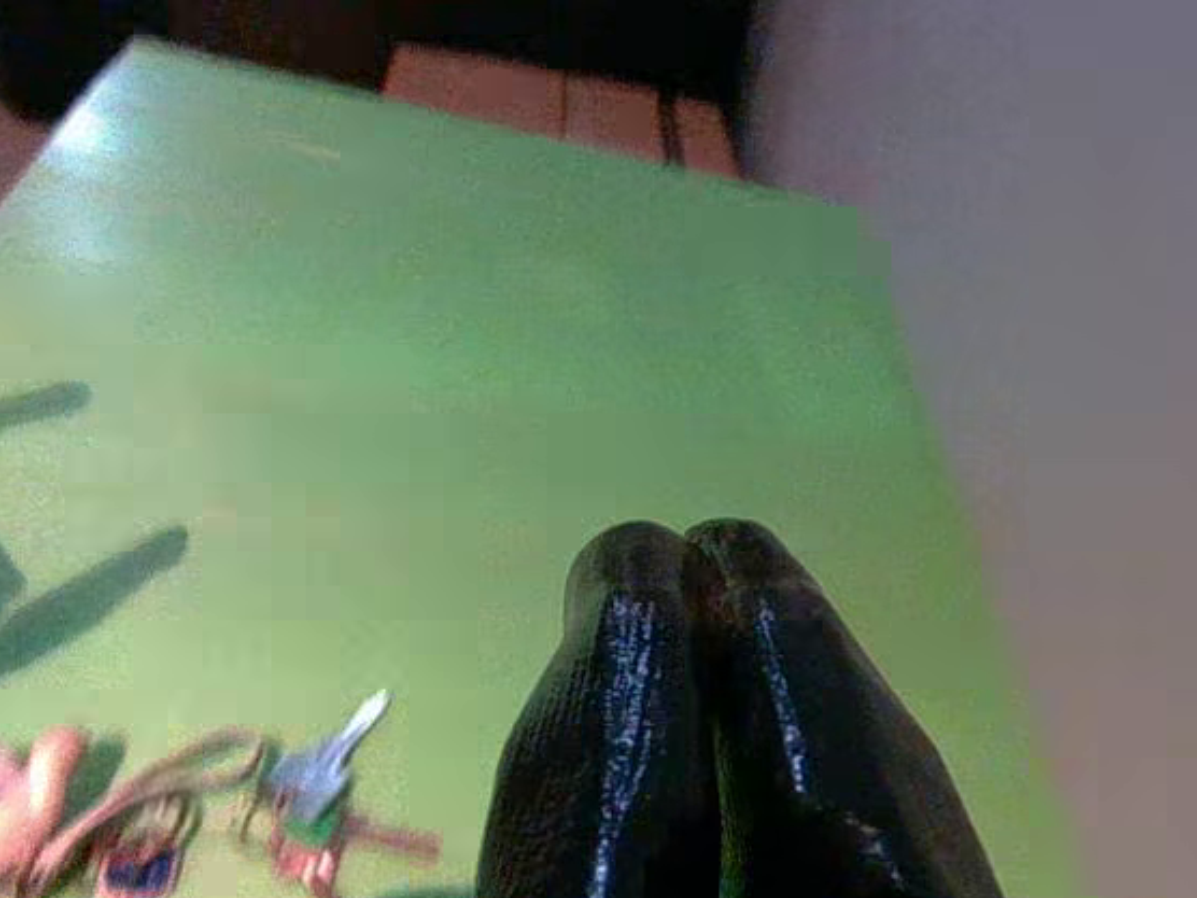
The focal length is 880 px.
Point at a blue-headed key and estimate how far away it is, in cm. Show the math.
Position in the image: (306, 776)
Edges: (287, 801), (389, 699)
Size in pixels = √((389 - 287)² + (801 - 699)²) = 144 px
Real size ≈ 4.1 cm
Depth = focal length · real size / size in pixels = 880 · 4.1 / 144 = 25.1 cm
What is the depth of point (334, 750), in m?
0.261
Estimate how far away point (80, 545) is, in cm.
28.6
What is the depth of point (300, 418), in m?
0.341
